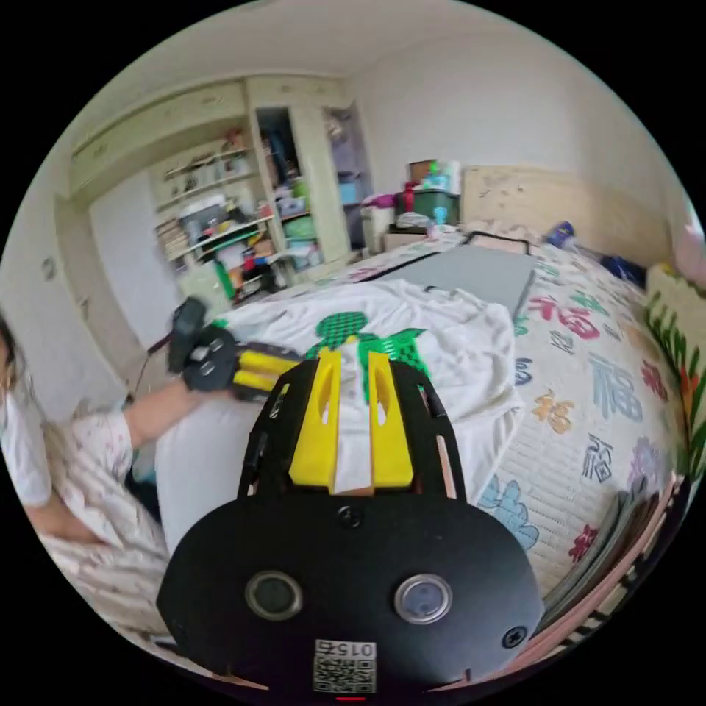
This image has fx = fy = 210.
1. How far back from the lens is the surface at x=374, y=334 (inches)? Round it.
Its depth is about 30 in.
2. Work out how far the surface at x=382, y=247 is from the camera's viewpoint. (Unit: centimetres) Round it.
I'd estimate 382 cm.
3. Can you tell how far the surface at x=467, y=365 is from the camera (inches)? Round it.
The depth is 22 in.
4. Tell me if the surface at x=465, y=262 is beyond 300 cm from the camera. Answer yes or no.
No.
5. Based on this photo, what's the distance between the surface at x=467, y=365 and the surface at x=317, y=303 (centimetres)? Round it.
approx 79 cm
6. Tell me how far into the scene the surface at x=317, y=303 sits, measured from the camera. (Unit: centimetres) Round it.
Estimated at 106 cm.
